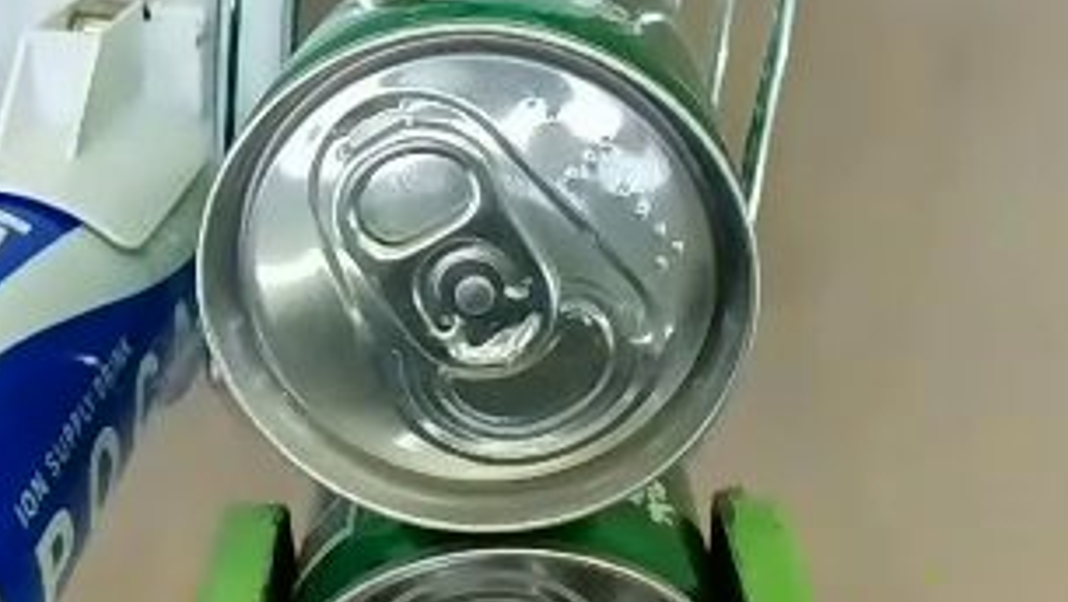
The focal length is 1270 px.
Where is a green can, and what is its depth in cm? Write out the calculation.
Pixel: (481, 257)
Edge pixels: (296, 62), (726, 394)
Apparent size = √((726 - 296)² + (394 - 62)²) = 543 px
True size ≈ 4.7 cm
Depth = focal length · true size / apparent size = 1270 · 4.7 / 543 = 11.0 cm
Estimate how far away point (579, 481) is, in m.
0.110
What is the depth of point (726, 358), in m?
0.110
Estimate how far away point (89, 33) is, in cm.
20.8
